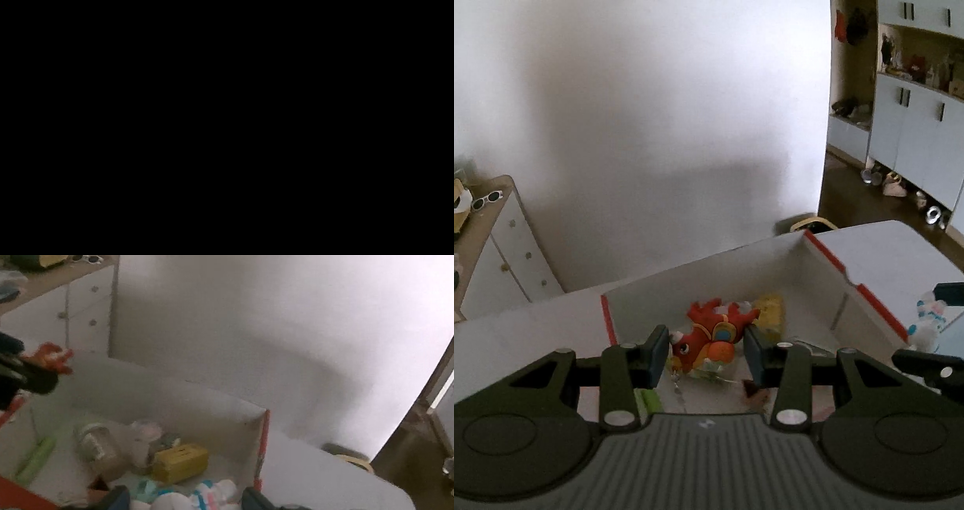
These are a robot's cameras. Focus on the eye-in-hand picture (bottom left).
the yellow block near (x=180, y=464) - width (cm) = 4.3
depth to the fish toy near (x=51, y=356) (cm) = 19.3
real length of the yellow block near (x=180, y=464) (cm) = 7.7
